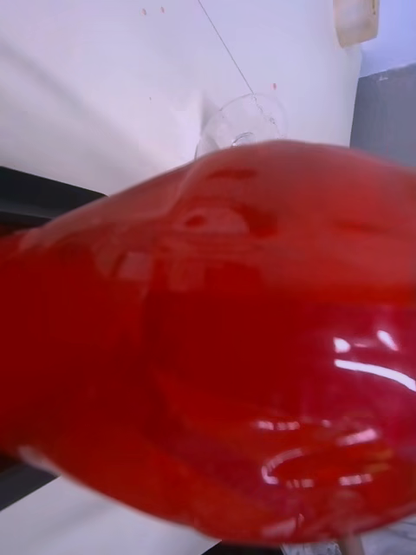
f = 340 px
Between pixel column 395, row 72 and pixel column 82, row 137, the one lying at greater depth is pixel column 395, row 72.
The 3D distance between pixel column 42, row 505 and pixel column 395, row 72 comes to 1052 millimetres.
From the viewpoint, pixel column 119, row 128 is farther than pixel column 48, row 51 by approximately 40 millimetres.
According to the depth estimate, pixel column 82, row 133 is 204 millimetres from the camera.
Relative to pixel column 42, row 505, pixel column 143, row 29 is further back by 46 millimetres.
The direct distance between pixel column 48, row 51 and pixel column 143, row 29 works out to 85 millimetres.
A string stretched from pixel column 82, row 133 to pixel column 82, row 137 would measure 2 millimetres.
